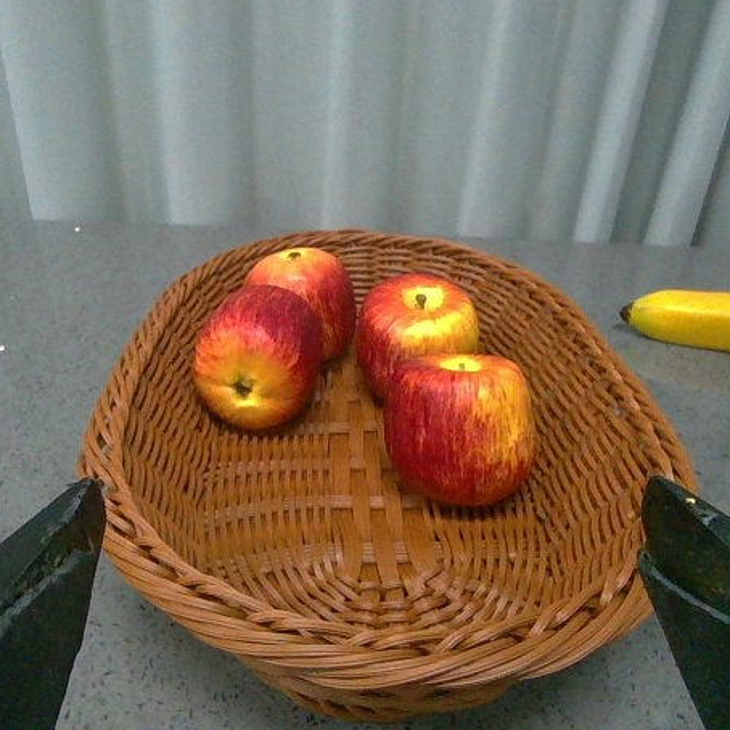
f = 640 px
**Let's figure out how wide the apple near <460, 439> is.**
2.5 inches

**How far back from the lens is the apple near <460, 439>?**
10.3 inches

